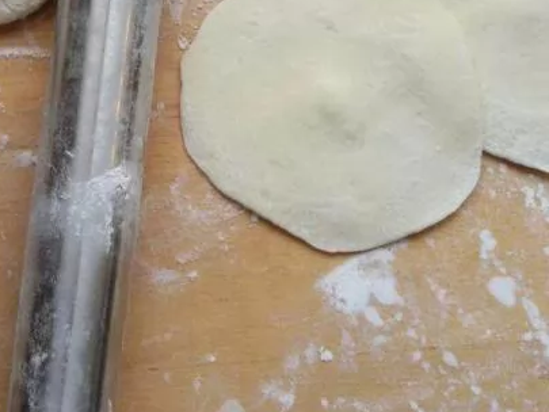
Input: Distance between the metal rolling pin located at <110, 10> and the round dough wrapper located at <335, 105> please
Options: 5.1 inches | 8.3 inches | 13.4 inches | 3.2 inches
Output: 3.2 inches
